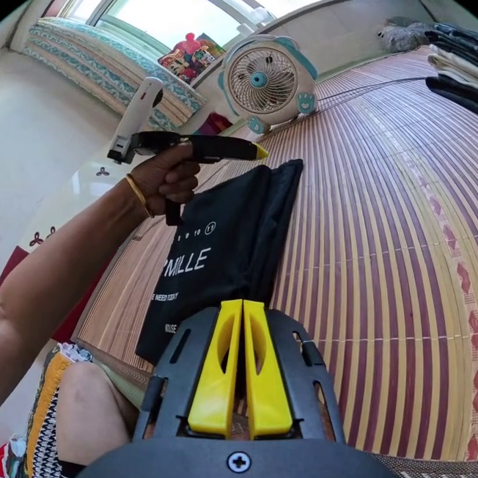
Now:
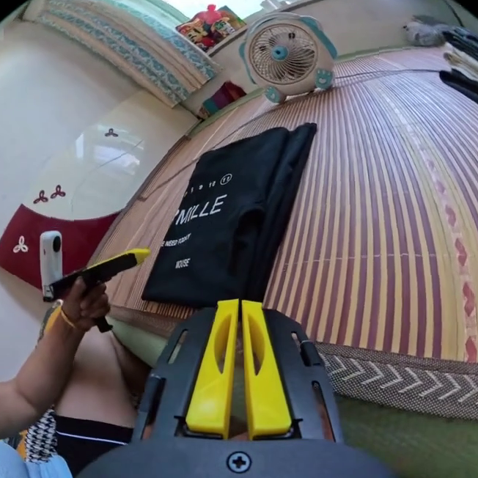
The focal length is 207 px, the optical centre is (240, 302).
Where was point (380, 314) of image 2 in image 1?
[379, 407]
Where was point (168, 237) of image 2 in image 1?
[158, 290]
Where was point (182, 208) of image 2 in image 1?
[171, 258]
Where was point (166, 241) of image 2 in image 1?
[156, 294]
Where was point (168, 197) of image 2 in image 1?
[160, 240]
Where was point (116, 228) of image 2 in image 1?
[114, 268]
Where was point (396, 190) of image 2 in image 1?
[398, 242]
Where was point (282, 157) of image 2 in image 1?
[268, 202]
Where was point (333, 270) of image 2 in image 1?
[327, 350]
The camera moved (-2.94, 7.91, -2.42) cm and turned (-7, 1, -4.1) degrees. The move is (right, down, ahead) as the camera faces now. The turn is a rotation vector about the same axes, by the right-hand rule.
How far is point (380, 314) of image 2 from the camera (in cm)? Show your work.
Match in image 1: (379, 407)
Lens distortion: too large to triangulate
Depth by eye ≈ 20.0 cm
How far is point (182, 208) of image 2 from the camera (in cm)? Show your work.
Match in image 1: (171, 258)
Lens distortion: too large to triangulate
Depth by eye ≈ 62.2 cm
